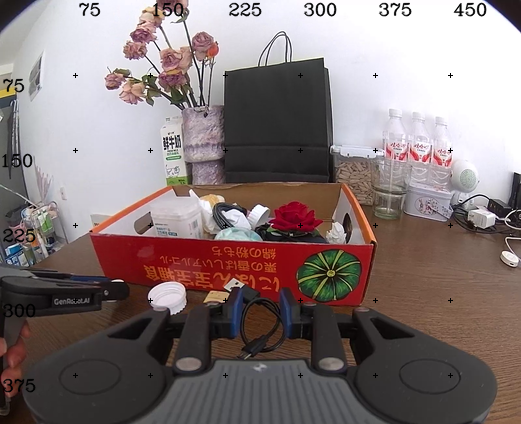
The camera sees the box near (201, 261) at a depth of 9.1 inches.
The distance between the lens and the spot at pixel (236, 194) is 17.2 inches.
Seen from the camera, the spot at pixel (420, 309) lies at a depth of 8.2 inches.
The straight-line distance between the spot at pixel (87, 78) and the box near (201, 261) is 49.1 inches.
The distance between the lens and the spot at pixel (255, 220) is 12.8 inches.
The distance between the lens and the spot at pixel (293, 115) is 18.9 inches.
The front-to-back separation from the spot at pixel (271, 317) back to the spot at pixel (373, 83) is 9.7 inches.
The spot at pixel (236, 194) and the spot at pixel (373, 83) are 17.4 inches apart.
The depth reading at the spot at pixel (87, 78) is 30.2 inches.
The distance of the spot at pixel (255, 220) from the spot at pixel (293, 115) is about 11.7 inches.
